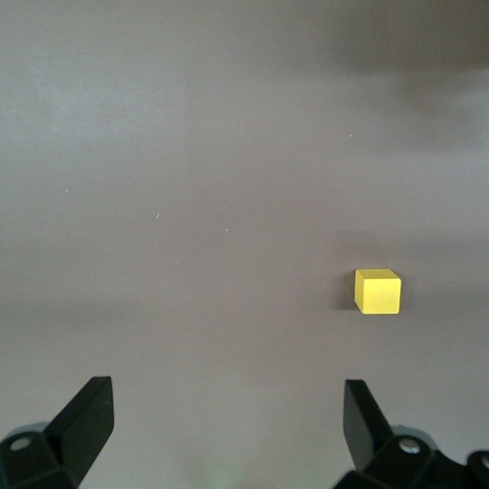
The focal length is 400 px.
gripper approach distance the block near 376,284	35.4 centimeters
sideways alignment to the block near 376,284	17.0 centimeters to the right
